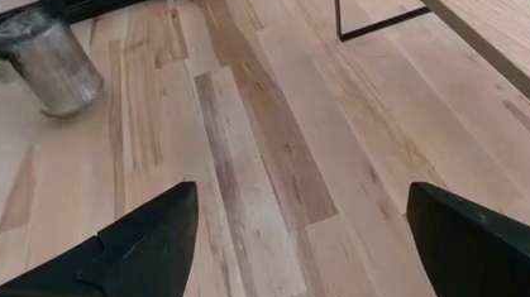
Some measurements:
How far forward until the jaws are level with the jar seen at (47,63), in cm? 34.3 cm.
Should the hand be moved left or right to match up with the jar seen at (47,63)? Left.
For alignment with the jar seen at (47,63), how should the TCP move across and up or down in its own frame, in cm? 25.6 cm to the left and 3.5 cm down.
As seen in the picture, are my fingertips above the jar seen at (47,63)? No.
